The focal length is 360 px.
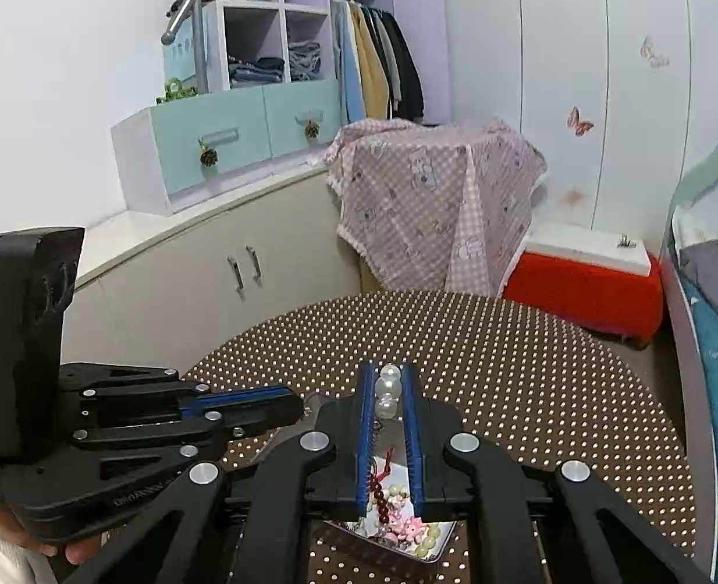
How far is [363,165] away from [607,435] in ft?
3.420

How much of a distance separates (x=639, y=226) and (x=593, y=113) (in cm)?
54.6

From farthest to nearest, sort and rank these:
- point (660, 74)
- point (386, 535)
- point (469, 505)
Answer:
point (660, 74) → point (386, 535) → point (469, 505)

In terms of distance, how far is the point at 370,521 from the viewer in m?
0.235

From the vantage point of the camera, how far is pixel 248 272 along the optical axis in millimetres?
960

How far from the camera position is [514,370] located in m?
0.357

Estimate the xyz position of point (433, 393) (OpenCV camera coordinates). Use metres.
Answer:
(0.074, 0.103, 0.348)

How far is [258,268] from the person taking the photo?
986 millimetres

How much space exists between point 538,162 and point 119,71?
162.7cm

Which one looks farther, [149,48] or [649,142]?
[649,142]

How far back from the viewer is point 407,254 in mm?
1165

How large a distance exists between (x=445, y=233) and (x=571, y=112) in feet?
2.919

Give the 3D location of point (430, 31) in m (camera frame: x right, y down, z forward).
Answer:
(0.301, -1.177, 1.294)

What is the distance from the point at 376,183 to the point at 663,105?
4.181 feet

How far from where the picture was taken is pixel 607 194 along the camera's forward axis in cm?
127.9

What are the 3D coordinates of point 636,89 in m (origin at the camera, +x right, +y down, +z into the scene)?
(1.127, -0.838, 0.970)

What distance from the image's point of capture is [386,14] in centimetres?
119.5

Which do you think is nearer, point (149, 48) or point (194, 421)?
point (194, 421)

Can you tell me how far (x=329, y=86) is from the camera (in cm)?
112.9

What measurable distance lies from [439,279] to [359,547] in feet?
3.169

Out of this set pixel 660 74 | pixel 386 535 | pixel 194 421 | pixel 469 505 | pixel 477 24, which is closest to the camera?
pixel 469 505

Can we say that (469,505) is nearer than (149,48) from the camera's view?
Yes

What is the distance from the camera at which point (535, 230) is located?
55.78 inches
